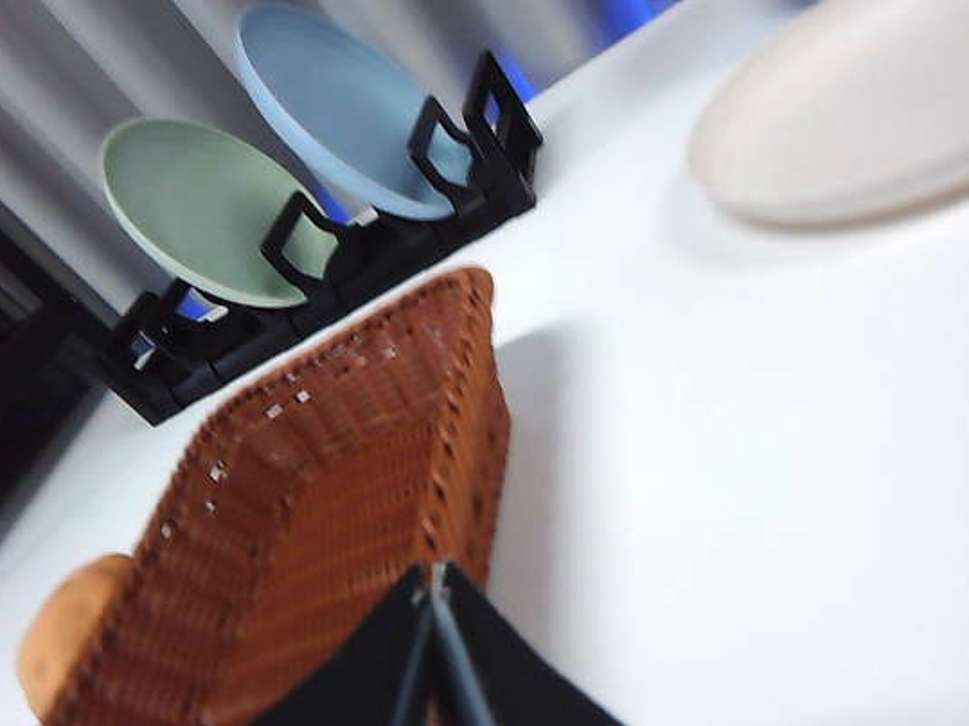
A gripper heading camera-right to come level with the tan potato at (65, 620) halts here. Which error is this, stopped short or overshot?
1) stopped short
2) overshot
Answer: 2)
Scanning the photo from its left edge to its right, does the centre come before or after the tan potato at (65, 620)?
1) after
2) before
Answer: 1)
